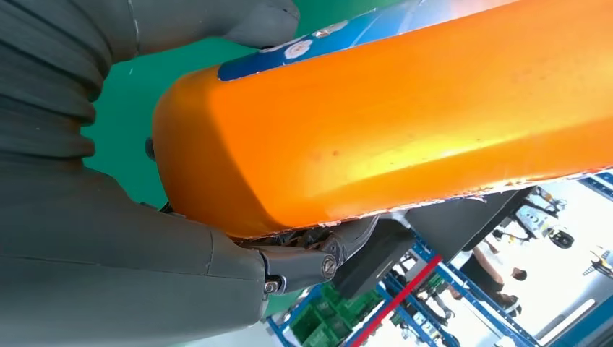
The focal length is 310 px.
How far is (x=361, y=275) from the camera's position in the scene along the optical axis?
0.894 meters

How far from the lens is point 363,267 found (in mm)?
886
